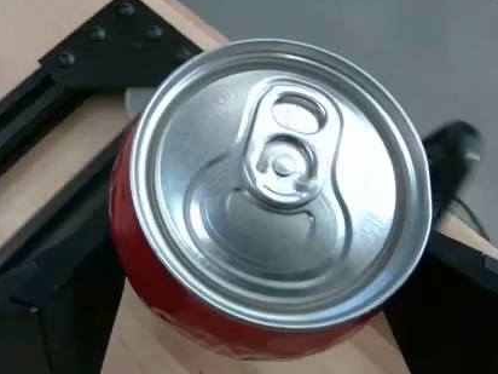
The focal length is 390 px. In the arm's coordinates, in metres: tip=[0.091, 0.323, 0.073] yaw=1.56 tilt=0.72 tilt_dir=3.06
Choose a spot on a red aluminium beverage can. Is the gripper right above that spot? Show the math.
Red aluminium beverage can: pixel (268, 211)
Spot straight below the gripper: (248, 227)
Gap right in the image ≈ -0.003 m
Gap up in the image ≈ -0.006 m (measured parallel to the ground, though from here the point appears above the landing spot)
Image right, in the arm's axes = (cos(yaw), sin(yaw)) = (cos(1.56), sin(1.56)) = (0.011, 1.000)
Image up, in the arm's axes = (-sin(yaw), cos(yaw)) = (-1.000, 0.011)
Move = gap right · image right + gap up · image up = -0.003 · (0.011, 1.000) + (-0.006) · (-1.000, 0.011) = (0.006, -0.003) m
Goal = tip + move = (0.091, 0.323) + (0.006, -0.003) = (0.097, 0.320) m
Length of the move = √(0.006² + (-0.003)²) = 0.007 m
Lined up (within 0.02 m)? 0.007 < 0.02, so yes
